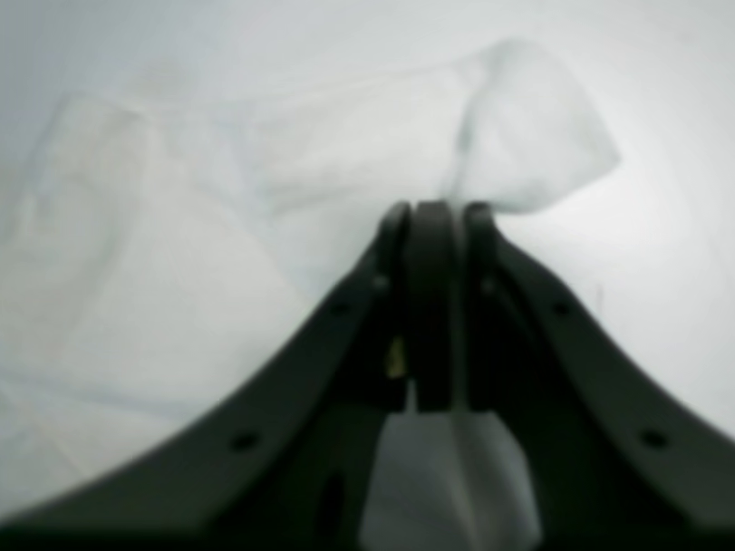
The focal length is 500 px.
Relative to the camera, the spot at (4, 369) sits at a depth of 168 millimeters.
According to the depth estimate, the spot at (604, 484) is 58 millimeters from the camera.
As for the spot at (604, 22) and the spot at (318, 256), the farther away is the spot at (318, 256).
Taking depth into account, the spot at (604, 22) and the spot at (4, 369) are 192 millimeters apart.
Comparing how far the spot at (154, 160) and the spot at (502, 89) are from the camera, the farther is the spot at (154, 160).
